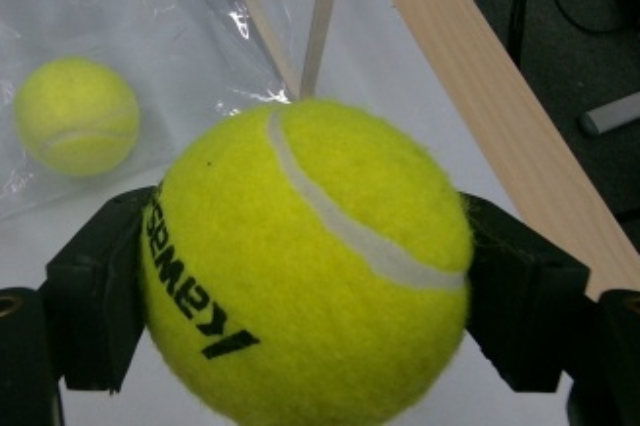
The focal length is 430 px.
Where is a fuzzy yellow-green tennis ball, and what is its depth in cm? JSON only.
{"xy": [308, 245], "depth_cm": 6.4}
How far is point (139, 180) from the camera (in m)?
0.27
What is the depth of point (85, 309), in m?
0.07
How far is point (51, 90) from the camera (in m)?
0.22
